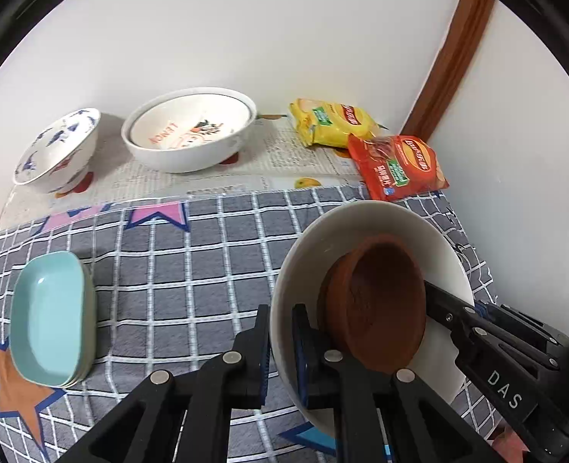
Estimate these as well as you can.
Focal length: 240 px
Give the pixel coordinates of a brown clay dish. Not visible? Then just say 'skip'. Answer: column 380, row 307
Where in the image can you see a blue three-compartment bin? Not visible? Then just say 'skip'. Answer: skip
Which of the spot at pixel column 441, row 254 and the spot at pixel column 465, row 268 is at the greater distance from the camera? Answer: the spot at pixel column 465, row 268
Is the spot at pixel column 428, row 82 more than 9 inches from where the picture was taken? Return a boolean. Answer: true
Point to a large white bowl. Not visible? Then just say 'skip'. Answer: column 189, row 129
